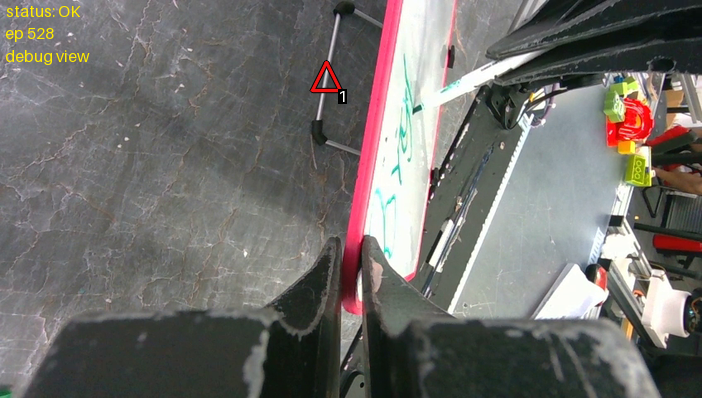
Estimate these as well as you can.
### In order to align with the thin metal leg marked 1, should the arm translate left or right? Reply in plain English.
Pretty sure it's left.

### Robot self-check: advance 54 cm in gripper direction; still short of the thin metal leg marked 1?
no

